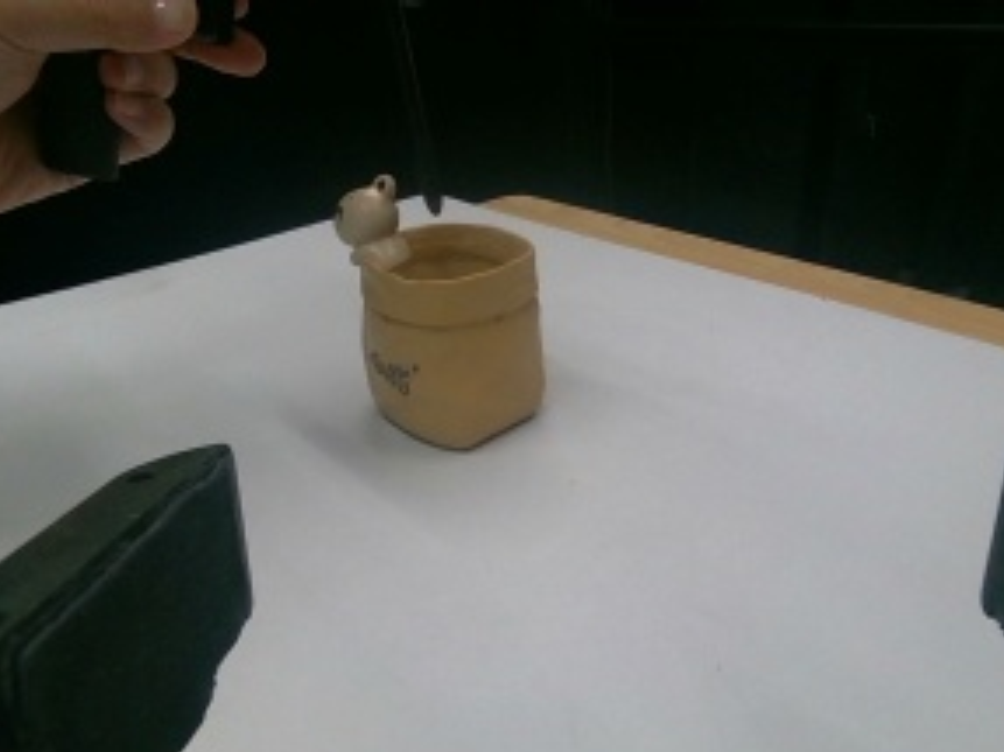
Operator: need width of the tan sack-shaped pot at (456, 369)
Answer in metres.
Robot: 0.074 m wide.
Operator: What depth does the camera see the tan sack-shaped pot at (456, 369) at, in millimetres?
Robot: I'd estimate 309 mm.
